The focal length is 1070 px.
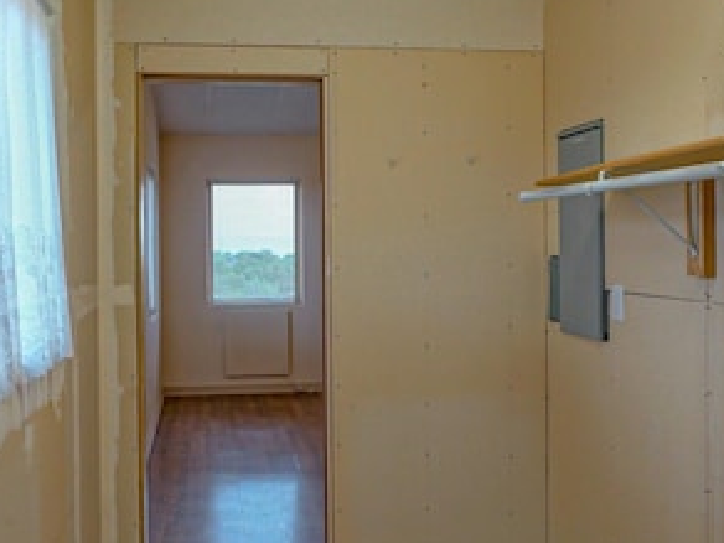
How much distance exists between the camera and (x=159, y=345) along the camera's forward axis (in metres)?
9.59

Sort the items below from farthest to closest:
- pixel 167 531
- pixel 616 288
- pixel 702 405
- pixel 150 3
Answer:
pixel 167 531 → pixel 150 3 → pixel 616 288 → pixel 702 405

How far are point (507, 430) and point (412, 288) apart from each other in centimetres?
72

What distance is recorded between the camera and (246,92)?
7.98m

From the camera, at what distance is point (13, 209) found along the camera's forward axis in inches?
92.9

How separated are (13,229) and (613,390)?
2.23 meters

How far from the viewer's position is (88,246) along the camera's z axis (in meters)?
3.85

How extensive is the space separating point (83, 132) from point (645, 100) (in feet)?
6.32

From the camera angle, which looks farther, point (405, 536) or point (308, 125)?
point (308, 125)

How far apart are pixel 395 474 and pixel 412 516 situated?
19 centimetres

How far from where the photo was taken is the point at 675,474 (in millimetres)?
3267

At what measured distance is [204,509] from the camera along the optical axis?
5922 millimetres

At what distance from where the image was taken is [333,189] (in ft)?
14.5

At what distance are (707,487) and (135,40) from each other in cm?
279

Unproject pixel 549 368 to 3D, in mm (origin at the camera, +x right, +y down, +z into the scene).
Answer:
(793, 408, 4489)

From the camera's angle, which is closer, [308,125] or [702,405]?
[702,405]

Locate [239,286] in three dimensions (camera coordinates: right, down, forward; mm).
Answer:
(-1181, 141, 10469)

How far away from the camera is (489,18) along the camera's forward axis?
14.8 feet

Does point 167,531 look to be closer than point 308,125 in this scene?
Yes

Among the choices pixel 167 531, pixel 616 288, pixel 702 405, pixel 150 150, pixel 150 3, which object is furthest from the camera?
pixel 150 150

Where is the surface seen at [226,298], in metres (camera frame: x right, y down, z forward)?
(-1.29, 0.26, 10.40)

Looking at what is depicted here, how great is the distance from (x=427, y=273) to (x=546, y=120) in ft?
2.70

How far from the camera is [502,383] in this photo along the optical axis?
14.8ft
